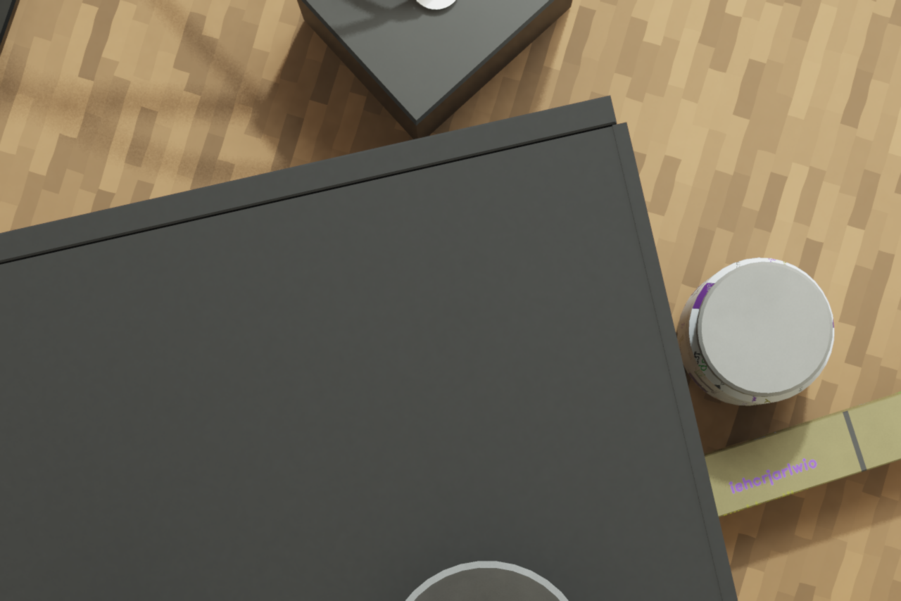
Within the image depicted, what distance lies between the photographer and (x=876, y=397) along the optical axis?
5.143ft

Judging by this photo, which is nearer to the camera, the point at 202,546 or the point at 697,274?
the point at 202,546

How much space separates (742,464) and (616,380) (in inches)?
12.34

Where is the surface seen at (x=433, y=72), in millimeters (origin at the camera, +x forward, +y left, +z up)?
(1482, 10, 132)

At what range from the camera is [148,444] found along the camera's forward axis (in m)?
1.225

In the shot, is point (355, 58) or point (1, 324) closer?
point (1, 324)

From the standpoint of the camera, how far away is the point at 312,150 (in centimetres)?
157.7

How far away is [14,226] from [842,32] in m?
0.521

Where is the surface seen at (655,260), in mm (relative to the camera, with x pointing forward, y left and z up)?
(1229, -98, 19)

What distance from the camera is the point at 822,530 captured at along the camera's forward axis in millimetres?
1563

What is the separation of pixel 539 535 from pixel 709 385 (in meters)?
0.311

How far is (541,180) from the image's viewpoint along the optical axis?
1.232 meters

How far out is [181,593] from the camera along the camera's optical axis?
122.1 centimetres

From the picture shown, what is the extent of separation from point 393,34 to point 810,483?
0.360 meters

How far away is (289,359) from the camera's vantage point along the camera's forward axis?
1.228 metres

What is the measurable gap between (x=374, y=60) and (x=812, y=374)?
30.8cm

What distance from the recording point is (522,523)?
1223mm

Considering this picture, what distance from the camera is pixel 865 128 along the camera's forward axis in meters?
1.577

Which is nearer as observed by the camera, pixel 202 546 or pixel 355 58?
pixel 202 546

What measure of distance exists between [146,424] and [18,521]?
76 millimetres

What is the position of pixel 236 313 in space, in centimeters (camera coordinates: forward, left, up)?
(122.9, 10.2, -0.6)
